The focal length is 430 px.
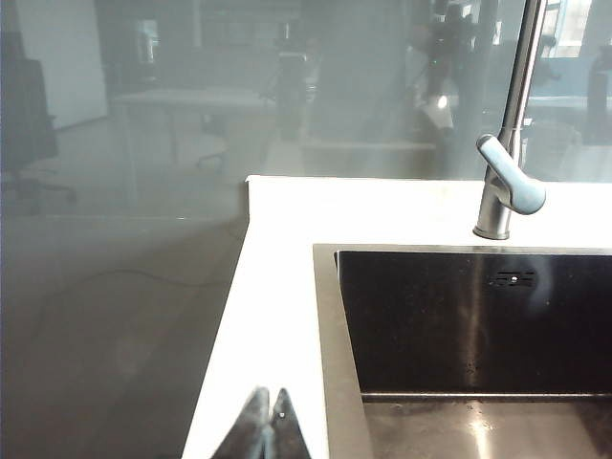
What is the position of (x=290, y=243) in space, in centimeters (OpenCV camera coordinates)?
(-3.0, 1.6, 53.4)

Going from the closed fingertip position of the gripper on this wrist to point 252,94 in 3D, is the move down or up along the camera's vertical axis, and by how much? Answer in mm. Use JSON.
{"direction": "up", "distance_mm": 222}

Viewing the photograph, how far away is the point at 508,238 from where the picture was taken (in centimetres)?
58.1

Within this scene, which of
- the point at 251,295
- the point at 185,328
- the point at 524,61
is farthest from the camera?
the point at 185,328

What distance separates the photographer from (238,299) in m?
0.397

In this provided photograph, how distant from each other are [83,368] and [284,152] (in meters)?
0.491

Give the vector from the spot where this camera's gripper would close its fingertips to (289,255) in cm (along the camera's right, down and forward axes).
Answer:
(-1.9, -0.9, 40.3)

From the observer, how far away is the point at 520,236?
59.3 centimetres

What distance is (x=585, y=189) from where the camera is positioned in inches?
24.99

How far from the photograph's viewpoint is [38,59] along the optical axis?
554 mm

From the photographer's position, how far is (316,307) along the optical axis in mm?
388

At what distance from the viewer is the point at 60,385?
73.2 cm

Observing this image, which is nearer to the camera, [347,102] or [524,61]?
[524,61]

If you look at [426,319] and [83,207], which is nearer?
[426,319]

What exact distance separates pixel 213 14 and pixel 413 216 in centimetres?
38.3

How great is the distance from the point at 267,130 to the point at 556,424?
1.740 feet

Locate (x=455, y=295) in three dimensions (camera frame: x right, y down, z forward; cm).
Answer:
(17.2, 7.9, 52.8)

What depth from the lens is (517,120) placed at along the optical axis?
52.6cm

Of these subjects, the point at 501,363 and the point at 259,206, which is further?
the point at 259,206

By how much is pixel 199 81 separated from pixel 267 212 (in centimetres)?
20.0

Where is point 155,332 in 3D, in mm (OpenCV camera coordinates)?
(-257, 164, 704)

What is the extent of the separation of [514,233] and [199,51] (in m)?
0.488

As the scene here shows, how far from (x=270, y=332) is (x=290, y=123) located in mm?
343

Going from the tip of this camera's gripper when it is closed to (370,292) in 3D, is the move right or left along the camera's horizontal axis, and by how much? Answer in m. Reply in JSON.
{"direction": "right", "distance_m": 0.077}

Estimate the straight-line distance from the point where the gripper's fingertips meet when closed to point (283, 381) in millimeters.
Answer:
208

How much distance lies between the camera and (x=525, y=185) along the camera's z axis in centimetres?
48.8

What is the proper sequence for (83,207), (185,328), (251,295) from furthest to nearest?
1. (185,328)
2. (83,207)
3. (251,295)
